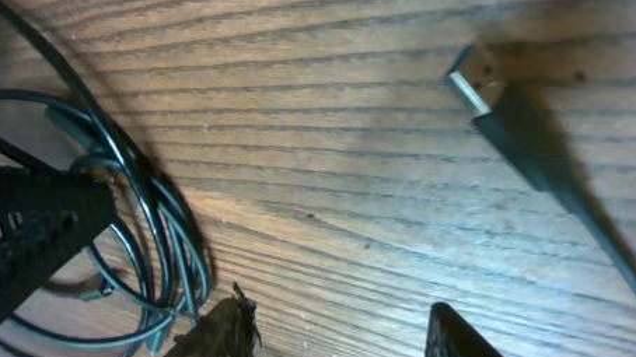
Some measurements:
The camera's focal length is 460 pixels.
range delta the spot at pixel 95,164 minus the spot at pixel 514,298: 4.7 centimeters
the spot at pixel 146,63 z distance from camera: 15.7 centimeters
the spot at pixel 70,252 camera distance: 16.9 centimeters
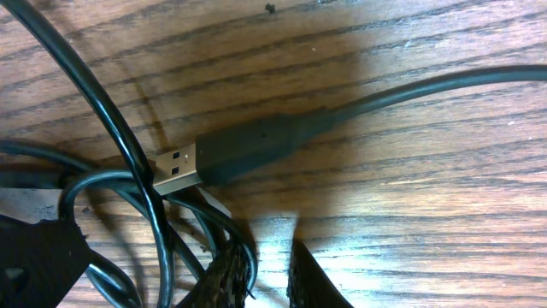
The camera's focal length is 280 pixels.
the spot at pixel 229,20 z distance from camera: 7.3 centimeters
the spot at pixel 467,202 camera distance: 8.5 centimeters
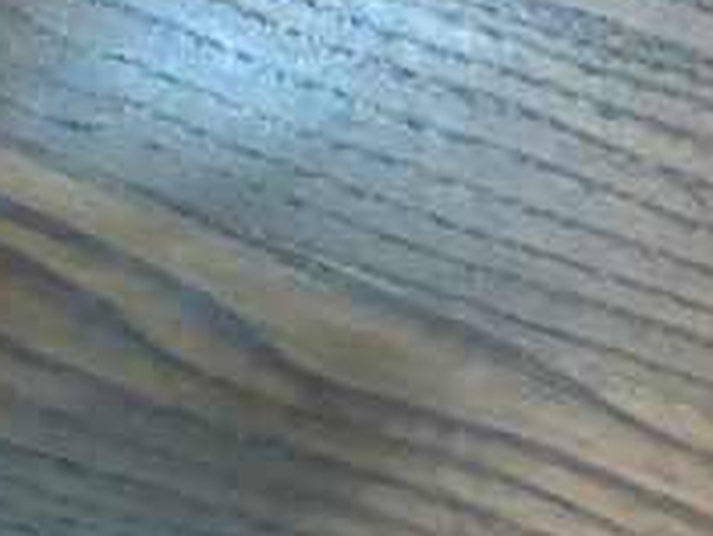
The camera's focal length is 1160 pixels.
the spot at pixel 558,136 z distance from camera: 15.3 centimeters
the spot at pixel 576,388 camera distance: 16.4 centimeters
